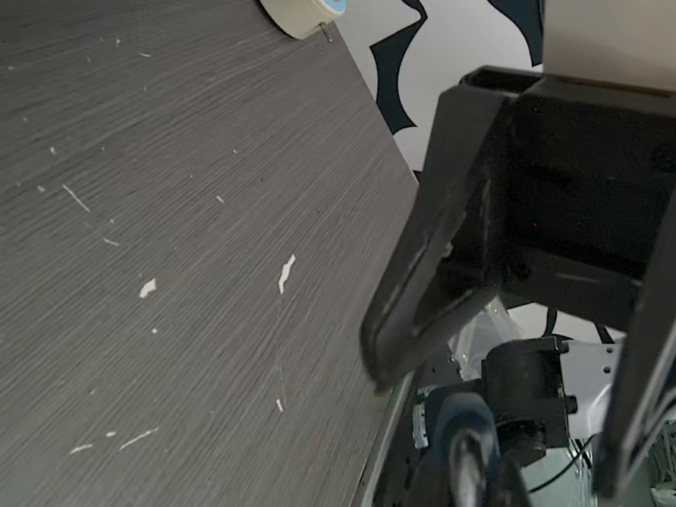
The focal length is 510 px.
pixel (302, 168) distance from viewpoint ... 0.461 m
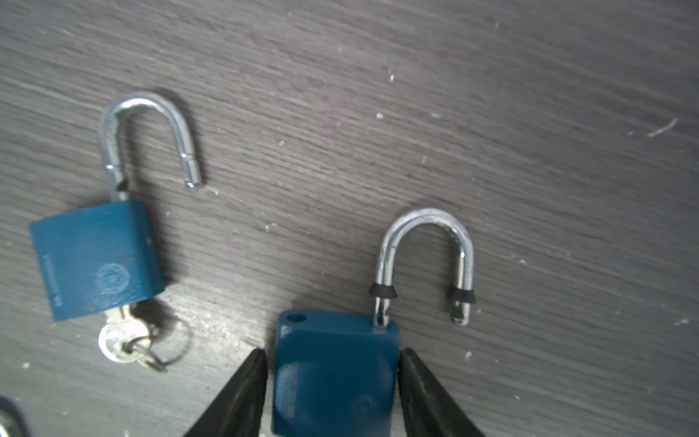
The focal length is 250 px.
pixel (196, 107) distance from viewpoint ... 0.096 m
